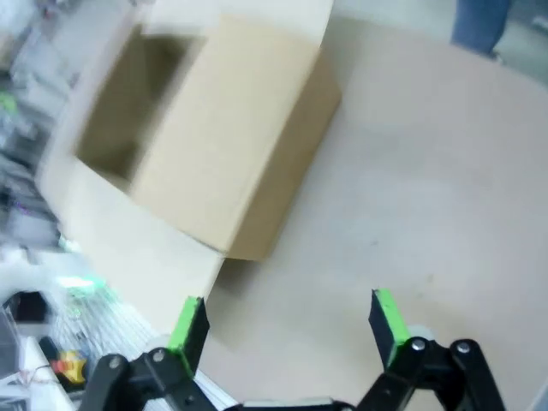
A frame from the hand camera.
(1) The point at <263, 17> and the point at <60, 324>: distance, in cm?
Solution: 107.8 centimeters.
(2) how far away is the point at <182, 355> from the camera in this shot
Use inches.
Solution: 3.9 inches.
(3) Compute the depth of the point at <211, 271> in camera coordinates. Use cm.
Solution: 32.2 centimeters.
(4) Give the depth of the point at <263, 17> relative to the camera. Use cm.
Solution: 33.8 centimeters.
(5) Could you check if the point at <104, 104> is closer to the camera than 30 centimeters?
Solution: No.
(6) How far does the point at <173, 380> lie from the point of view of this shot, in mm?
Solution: 83 millimeters.
